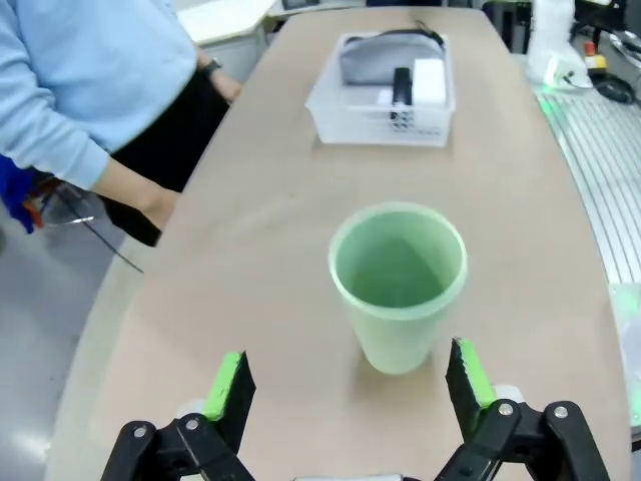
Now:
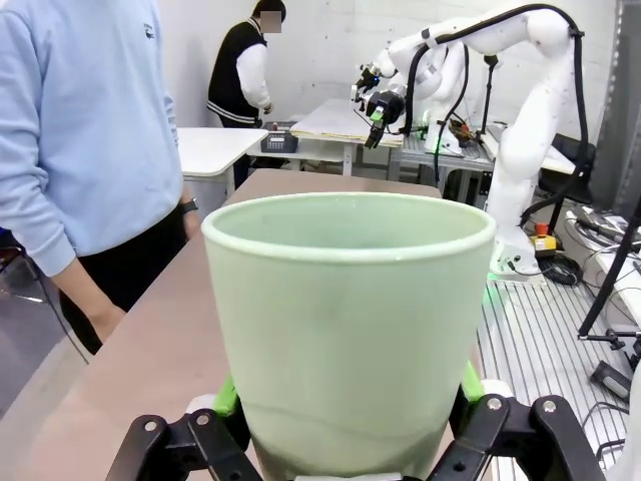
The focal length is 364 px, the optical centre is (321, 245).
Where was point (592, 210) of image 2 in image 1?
[634, 36]
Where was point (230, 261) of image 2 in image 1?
moved
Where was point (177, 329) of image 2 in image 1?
[255, 162]
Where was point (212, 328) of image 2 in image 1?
[292, 152]
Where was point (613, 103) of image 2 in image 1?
out of view
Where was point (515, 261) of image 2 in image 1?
[569, 76]
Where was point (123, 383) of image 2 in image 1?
[210, 226]
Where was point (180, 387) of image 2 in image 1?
[273, 212]
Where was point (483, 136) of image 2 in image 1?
out of view
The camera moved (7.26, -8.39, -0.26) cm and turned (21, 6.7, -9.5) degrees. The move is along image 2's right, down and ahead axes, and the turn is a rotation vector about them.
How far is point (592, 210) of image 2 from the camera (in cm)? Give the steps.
Match in image 1: (634, 36)
Lens distortion: too large to triangulate
Depth ≈ 103.8 cm
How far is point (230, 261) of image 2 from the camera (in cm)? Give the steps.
Match in image 1: it moved, so can't triangulate
Depth ≈ 8.0 cm
